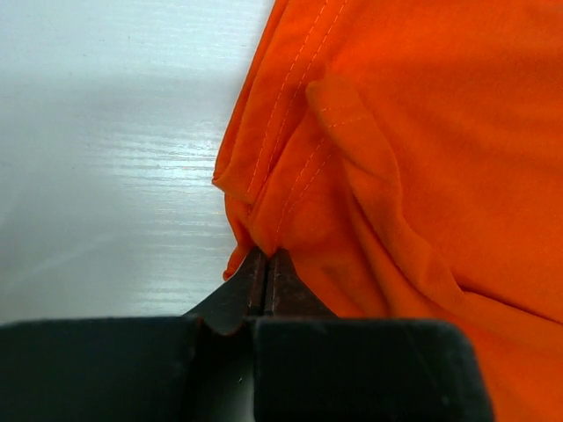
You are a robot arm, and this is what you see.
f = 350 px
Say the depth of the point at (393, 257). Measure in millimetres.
~147 mm

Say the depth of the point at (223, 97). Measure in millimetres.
~144 mm

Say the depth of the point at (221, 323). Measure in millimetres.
~70 mm

